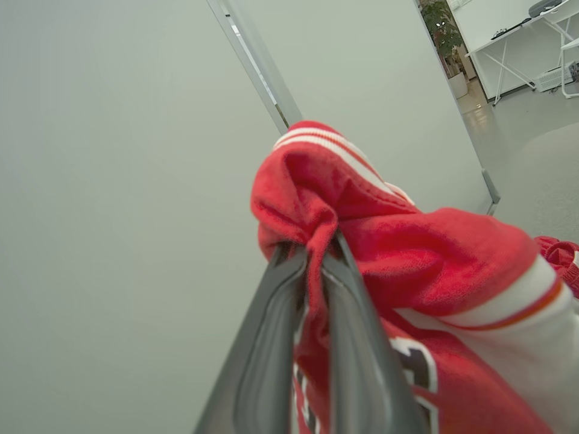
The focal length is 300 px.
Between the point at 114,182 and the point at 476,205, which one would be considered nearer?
the point at 114,182

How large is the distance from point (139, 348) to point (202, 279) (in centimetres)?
13.0

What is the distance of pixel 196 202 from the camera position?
0.50m

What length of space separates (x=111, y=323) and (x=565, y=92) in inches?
142.06

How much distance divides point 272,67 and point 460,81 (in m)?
4.71

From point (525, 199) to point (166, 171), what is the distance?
32.85 inches

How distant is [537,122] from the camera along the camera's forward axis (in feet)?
7.12

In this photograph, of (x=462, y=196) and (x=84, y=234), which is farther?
(x=462, y=196)

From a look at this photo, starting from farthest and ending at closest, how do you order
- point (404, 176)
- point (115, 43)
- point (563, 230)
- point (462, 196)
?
point (462, 196)
point (404, 176)
point (563, 230)
point (115, 43)

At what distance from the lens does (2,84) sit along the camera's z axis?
1.152 feet

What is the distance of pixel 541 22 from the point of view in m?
2.60

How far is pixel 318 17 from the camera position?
781mm

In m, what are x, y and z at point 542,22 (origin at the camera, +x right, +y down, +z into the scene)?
(2.500, -1.930, 2.586)

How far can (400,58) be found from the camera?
102.7 cm

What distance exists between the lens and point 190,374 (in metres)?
0.47

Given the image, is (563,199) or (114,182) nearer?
(114,182)

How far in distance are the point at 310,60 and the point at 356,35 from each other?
0.864 feet

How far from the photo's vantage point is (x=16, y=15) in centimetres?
36.3

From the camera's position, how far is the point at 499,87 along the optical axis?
3.23 metres

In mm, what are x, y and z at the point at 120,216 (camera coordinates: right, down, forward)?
(-240, -2, 426)

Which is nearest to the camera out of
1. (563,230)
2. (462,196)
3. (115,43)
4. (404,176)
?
(115,43)

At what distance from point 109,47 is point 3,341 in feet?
1.36

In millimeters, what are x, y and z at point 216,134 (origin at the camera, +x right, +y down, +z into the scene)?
(-132, -152, 538)
